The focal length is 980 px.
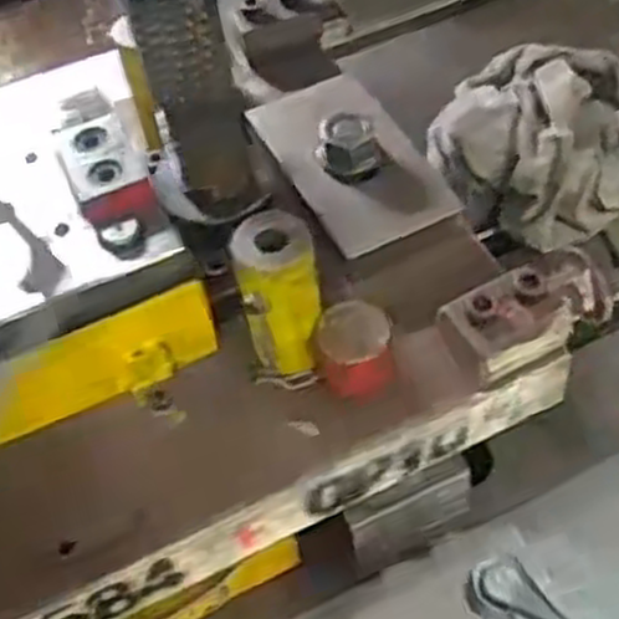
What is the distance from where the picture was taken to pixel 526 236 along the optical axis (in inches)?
29.88

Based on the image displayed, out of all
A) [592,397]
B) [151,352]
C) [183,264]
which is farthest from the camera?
[592,397]

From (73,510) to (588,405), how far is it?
1.187ft

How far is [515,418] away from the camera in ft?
1.861

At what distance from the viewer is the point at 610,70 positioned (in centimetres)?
83.9

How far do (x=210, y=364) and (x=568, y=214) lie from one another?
13.32 inches

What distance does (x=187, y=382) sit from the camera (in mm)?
560

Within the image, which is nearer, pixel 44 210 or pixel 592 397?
pixel 44 210

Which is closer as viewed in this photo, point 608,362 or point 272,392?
point 272,392

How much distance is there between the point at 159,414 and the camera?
0.553 meters

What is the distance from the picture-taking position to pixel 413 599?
22.17 inches

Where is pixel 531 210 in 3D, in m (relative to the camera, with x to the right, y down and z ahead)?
(0.170, -0.076, 0.742)

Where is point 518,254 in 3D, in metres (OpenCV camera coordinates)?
(0.165, -0.043, 0.762)

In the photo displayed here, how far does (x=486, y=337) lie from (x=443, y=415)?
0.175 feet

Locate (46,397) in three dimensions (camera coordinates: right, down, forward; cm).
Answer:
(-14.1, 4.7, 53.3)

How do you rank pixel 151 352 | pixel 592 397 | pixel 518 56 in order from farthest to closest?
1. pixel 518 56
2. pixel 592 397
3. pixel 151 352

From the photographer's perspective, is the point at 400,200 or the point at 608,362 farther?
the point at 608,362

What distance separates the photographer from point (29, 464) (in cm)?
53.1

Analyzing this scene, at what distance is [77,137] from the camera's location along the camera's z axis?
544mm

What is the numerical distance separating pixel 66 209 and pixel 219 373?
125mm

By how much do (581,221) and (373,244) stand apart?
0.247 m

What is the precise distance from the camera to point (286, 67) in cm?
70.5

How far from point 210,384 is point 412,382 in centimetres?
11.4
